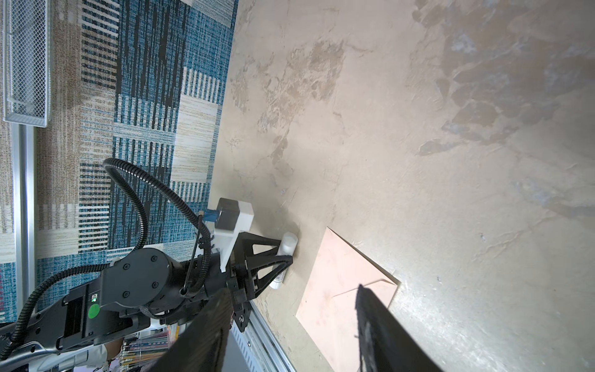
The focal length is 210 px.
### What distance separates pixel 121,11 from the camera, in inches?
19.1

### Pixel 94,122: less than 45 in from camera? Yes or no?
Yes.

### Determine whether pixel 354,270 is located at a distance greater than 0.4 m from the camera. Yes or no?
No.

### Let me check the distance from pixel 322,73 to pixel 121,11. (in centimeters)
52.0

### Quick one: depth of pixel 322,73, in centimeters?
32.4

